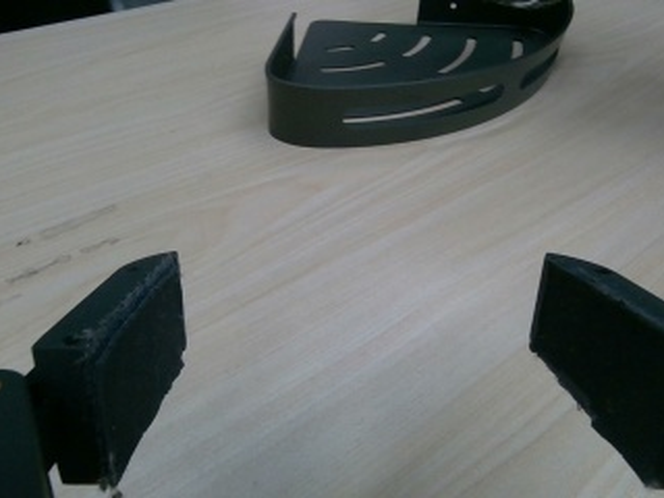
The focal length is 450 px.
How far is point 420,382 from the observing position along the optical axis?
0.583ft

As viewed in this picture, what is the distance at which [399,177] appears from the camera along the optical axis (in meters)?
0.269

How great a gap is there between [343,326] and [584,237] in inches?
5.43

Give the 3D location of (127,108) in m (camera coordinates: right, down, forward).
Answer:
(-0.148, -0.101, 0.320)

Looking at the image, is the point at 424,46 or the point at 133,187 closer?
the point at 133,187

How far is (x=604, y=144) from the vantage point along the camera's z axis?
11.73 inches

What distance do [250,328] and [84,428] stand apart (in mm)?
128

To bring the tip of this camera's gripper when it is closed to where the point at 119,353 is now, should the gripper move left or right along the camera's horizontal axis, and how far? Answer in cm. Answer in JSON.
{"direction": "left", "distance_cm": 4.0}

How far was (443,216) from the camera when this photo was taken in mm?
245

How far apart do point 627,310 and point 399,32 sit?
406 mm

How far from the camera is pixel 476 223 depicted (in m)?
0.242

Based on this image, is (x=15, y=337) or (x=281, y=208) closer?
(x=15, y=337)

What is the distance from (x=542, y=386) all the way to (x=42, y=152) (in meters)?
0.309

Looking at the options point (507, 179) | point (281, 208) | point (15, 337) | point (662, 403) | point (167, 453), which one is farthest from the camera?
point (507, 179)

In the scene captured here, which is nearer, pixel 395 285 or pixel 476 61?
pixel 395 285

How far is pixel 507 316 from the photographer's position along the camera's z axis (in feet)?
0.658

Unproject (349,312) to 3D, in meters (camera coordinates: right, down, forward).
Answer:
(0.008, 0.028, 0.201)

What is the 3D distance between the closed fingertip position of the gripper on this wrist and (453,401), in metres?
0.087

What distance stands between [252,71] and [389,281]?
235mm

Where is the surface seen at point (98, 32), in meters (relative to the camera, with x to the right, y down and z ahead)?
(-0.220, -0.205, 0.416)

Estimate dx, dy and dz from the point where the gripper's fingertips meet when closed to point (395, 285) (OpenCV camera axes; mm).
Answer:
(23, 9, 98)

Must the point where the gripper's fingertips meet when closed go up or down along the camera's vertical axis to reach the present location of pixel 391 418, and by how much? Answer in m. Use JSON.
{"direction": "down", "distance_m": 0.055}

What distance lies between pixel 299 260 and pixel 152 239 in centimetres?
7.8

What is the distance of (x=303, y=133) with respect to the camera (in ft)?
0.929

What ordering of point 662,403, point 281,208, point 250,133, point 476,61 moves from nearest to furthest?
point 662,403, point 281,208, point 250,133, point 476,61

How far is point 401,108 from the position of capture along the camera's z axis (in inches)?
11.51

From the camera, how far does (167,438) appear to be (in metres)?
0.160
